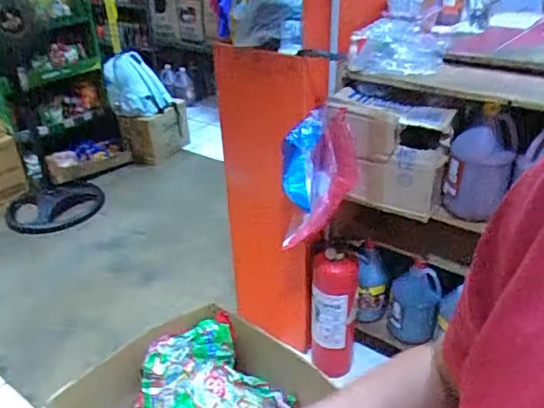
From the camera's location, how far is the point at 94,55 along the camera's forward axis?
2591 mm

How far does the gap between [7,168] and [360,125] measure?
201.0 centimetres

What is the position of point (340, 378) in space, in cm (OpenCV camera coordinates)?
(21.9, 55.7, 156.9)

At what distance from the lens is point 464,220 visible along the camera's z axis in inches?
47.93

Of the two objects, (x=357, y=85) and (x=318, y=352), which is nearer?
(x=357, y=85)

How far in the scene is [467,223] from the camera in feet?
4.028

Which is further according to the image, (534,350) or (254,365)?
(254,365)

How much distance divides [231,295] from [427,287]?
0.845 meters

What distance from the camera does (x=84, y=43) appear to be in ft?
8.219

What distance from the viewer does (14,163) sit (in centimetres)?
248.3

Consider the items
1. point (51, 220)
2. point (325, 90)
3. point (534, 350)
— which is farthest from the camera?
point (51, 220)

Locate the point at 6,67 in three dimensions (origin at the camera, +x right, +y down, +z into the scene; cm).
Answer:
(-116.2, -59.8, 215.9)

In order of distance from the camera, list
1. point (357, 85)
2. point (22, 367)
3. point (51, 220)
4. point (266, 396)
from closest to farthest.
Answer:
point (266, 396) → point (357, 85) → point (22, 367) → point (51, 220)

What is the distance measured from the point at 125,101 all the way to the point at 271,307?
5.191 ft

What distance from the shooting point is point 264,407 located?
79.4cm

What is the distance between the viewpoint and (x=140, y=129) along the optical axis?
2736 millimetres

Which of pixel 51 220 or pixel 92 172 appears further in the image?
pixel 92 172

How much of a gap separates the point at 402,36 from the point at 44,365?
1500mm

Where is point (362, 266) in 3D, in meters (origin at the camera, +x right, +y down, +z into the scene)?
(0.256, 0.178, 1.400)

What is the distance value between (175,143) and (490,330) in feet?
9.097

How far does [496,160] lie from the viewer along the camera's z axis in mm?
1125

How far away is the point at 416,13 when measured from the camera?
4.246ft

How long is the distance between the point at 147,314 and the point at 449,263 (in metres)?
1.128
